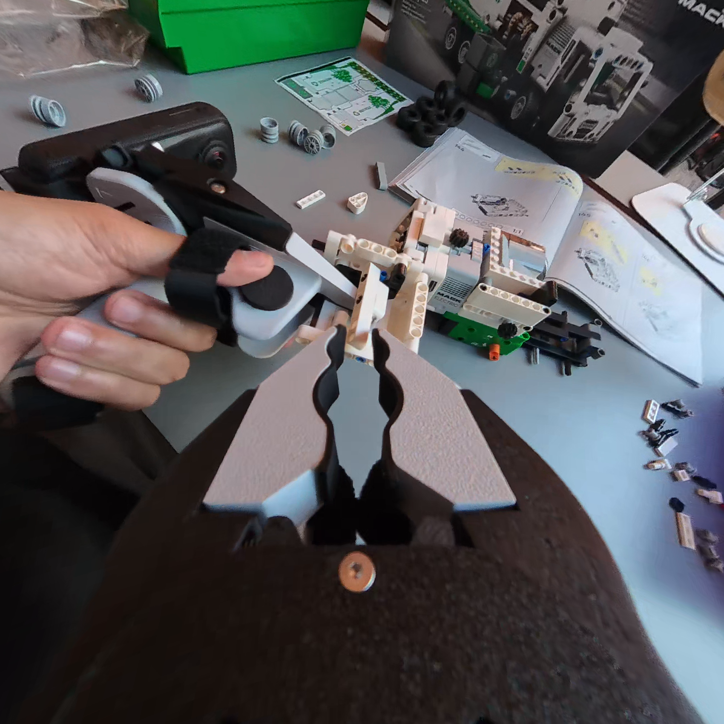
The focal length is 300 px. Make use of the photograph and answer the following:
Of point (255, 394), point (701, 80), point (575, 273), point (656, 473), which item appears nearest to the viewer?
point (255, 394)

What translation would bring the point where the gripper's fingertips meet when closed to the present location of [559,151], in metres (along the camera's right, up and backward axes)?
(0.283, 0.285, -0.281)

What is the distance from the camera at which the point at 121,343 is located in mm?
126

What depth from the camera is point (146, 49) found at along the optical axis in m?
0.333

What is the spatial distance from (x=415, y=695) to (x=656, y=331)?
429 mm

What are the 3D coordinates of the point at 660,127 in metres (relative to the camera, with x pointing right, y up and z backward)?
(0.957, 0.753, -0.976)

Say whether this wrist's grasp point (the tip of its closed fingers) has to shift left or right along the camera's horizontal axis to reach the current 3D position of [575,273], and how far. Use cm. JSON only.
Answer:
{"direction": "right", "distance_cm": 22.3}

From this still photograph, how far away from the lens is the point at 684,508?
0.245 m

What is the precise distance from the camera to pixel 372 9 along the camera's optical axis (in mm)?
511

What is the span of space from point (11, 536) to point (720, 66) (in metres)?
0.679

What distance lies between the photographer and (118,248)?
0.391ft

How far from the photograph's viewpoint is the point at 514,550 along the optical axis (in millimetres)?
56

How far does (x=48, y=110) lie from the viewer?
0.822ft

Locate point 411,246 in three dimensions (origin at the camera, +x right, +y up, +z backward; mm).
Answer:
(34, 80, -210)

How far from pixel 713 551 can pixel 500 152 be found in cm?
47.1

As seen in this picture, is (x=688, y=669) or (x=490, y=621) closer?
(x=490, y=621)

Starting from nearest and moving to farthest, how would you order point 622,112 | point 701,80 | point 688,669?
point 688,669, point 622,112, point 701,80

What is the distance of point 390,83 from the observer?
0.423 m

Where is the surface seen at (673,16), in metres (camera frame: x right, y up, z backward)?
(0.318, 0.353, -0.310)

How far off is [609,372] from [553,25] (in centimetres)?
39.9

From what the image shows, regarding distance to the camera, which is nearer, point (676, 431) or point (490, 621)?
point (490, 621)

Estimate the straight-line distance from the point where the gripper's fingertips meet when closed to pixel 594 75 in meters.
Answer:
0.480

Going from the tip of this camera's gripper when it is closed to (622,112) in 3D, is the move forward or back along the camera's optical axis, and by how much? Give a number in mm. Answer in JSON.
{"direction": "forward", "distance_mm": 225}

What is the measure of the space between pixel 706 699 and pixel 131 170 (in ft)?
1.461

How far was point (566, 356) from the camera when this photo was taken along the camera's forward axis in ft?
0.905

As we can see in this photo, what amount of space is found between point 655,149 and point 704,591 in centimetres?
138.9

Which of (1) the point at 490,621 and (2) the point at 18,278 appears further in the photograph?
(2) the point at 18,278
